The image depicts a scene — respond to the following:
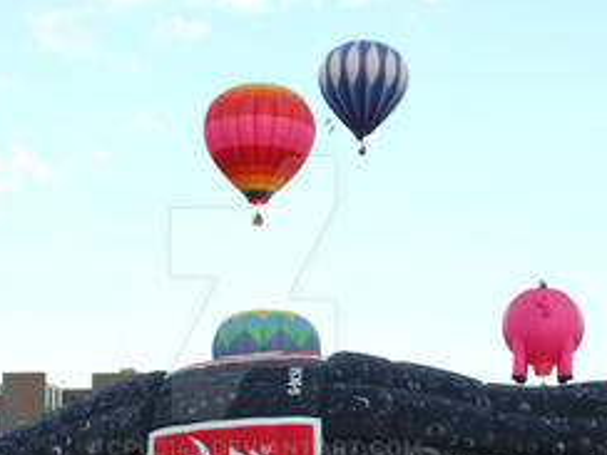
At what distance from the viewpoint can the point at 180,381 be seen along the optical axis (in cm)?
4580

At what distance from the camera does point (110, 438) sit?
46.5 metres

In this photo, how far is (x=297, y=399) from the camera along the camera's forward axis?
4453 centimetres

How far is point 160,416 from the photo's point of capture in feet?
149

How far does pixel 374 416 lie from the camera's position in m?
45.5

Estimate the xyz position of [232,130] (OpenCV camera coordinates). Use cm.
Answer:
(-163, -220, 4319)

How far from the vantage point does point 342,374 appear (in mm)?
45920

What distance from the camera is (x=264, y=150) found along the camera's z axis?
43010 millimetres

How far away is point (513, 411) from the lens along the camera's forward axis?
162 ft

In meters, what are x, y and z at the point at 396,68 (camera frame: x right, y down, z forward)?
(2.16, -3.70, 44.47)

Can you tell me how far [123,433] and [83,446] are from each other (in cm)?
149

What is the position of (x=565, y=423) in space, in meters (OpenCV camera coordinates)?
(6.90, 5.19, 50.04)

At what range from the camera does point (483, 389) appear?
49.3m
